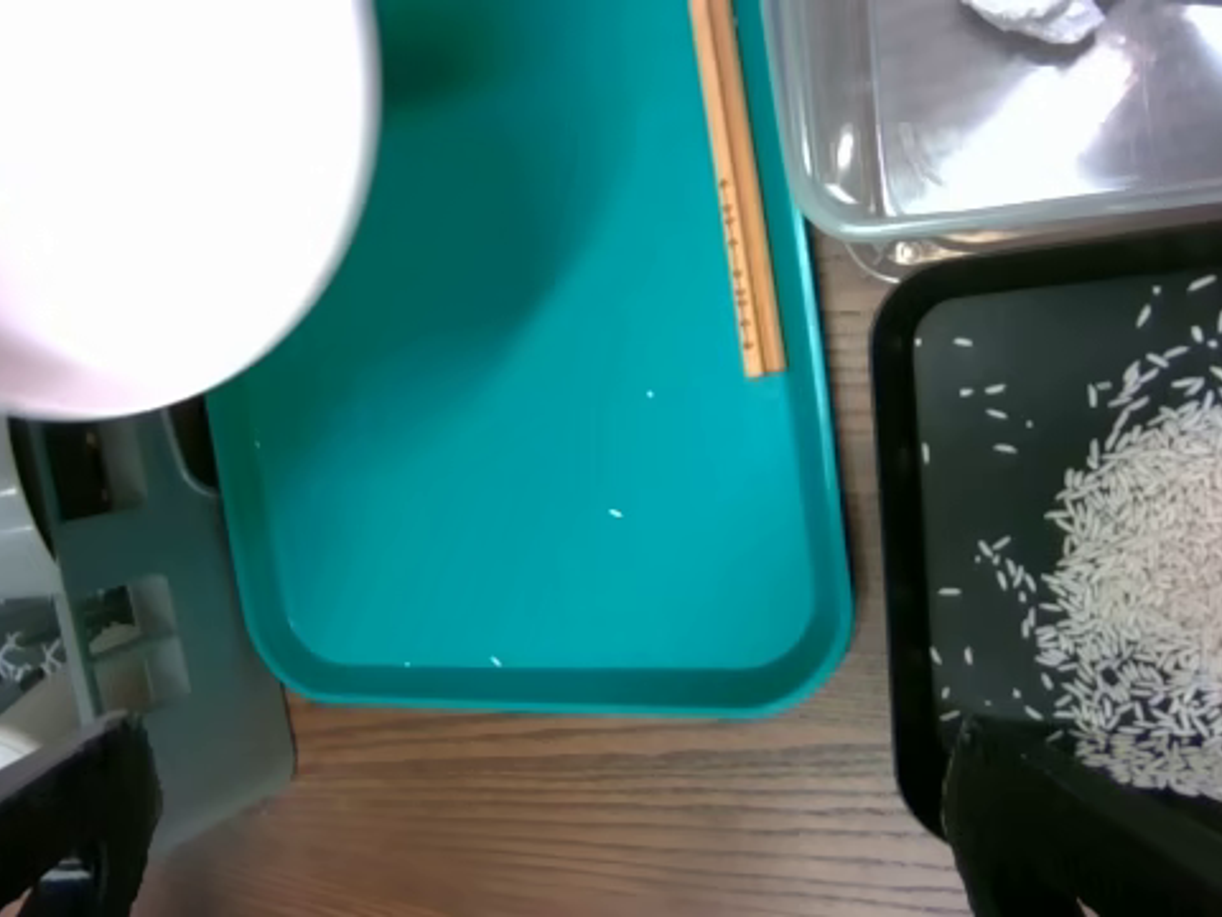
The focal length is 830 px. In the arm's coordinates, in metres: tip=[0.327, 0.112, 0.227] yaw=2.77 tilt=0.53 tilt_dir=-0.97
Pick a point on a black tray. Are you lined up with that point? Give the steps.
Black tray: at (1045, 304)
Where the gripper would land: (821, 475)
Offset right in the picture: about 0.065 m
Offset up in the picture: about 0.060 m
Picture right, in the arm's axes = (cos(yaw), sin(yaw)) = (cos(2.77), sin(2.77)) = (-0.932, 0.363)
Picture up, in the arm's axes = (-sin(yaw), cos(yaw)) = (-0.363, -0.932)
Move = offset right * picture right + offset up * picture up = 0.065 * (-0.932, 0.363) + 0.060 * (-0.363, -0.932) = (-0.082, -0.032) m
New position = tip + move = (0.327, 0.112) + (-0.082, -0.032) = (0.245, 0.080) m
Distance to move = sqrt((-0.082)^2 + (-0.032)^2) = 0.088 m
Lined up (within 0.02 m)? 0.088 >= 0.02, so no
